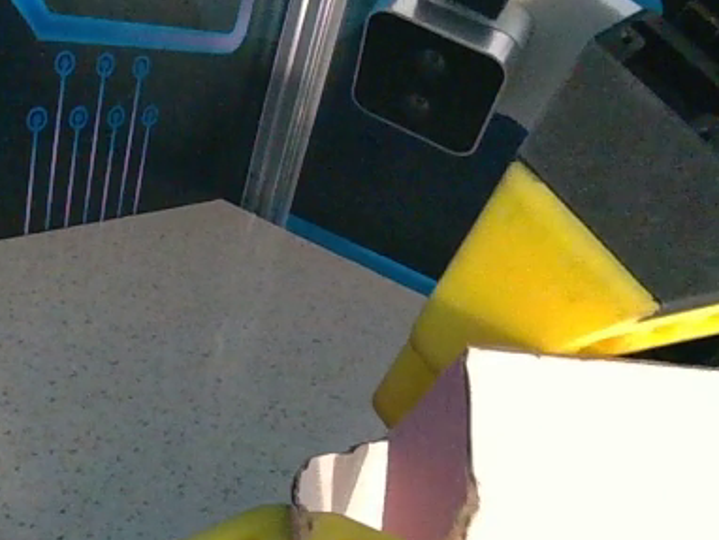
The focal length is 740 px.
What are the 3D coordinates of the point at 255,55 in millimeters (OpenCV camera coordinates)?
(-96, -196, 668)

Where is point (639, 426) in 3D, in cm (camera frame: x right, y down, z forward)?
(4.7, 2.6, 12.8)

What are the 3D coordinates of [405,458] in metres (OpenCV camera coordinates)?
(0.007, 0.030, 0.116)

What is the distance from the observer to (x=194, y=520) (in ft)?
1.009

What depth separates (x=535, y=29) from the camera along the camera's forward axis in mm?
201

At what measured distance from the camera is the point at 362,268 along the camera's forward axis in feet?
2.129

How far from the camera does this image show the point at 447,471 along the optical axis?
4.23 inches

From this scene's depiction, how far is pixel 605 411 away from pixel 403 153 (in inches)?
22.82

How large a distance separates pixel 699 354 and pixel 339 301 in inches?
15.42

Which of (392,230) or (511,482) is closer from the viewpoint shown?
(511,482)

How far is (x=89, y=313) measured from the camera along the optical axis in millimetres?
438

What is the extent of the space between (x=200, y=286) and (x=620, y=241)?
424 millimetres

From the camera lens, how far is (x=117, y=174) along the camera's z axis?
0.573 meters

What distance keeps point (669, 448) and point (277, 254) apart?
507 mm

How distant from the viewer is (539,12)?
0.199 metres

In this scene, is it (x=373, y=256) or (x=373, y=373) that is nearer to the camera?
(x=373, y=373)

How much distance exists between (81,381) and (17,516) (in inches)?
4.10

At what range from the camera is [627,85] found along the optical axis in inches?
5.68

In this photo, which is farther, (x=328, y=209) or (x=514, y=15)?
(x=328, y=209)

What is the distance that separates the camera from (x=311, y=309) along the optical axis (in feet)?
1.771

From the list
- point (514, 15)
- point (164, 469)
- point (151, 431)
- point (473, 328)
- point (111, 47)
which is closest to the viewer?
point (473, 328)

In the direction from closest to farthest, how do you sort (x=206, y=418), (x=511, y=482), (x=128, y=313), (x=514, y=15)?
(x=511, y=482), (x=514, y=15), (x=206, y=418), (x=128, y=313)

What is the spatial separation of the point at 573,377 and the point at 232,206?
0.607 metres
